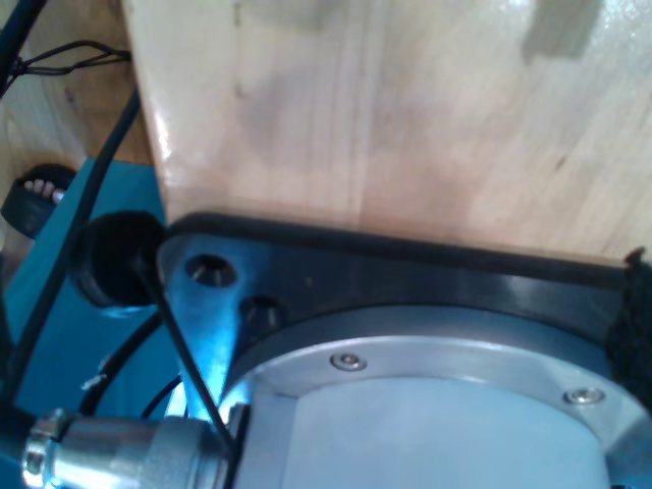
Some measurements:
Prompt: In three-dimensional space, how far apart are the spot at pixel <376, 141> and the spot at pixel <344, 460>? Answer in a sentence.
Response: The spot at pixel <376, 141> and the spot at pixel <344, 460> sit about 2.6 in from each other.

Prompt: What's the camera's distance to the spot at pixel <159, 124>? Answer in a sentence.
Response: The picture puts the spot at pixel <159, 124> at a depth of 5.0 in.

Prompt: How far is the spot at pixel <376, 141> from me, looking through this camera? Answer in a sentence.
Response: From the viewpoint of this photo, the spot at pixel <376, 141> is 4.7 in away.

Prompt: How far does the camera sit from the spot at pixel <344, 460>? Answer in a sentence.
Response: The distance between the lens and the spot at pixel <344, 460> is 5.2 in.

